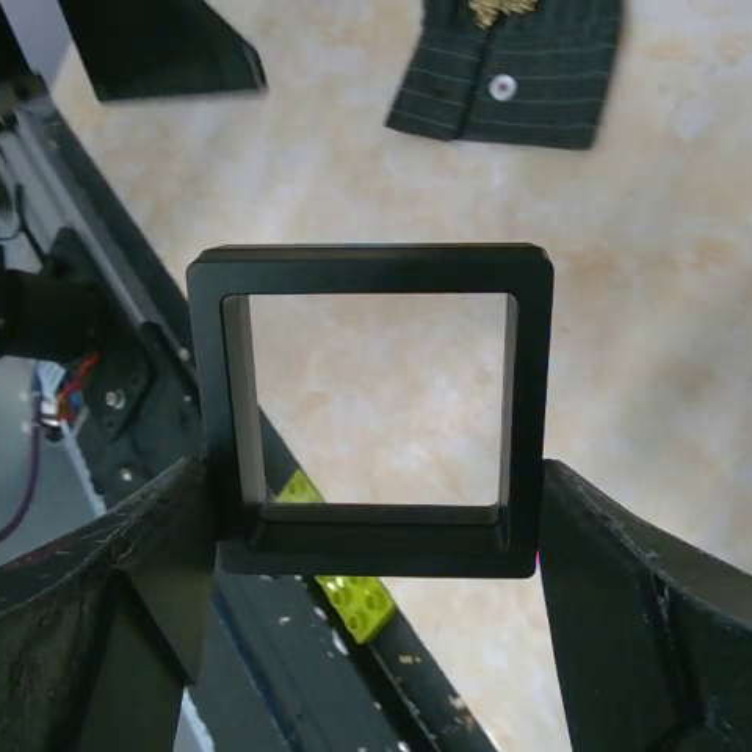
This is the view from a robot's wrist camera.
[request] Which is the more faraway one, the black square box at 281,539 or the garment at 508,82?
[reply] The garment
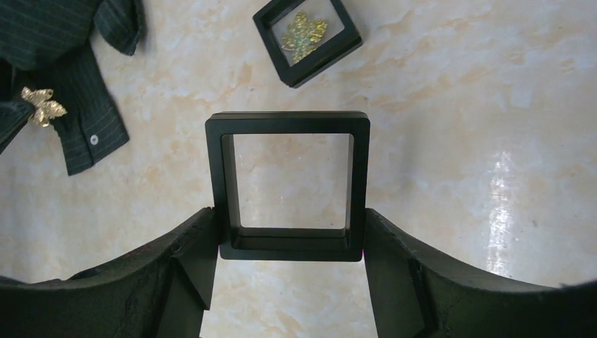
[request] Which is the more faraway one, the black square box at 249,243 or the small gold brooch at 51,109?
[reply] The small gold brooch
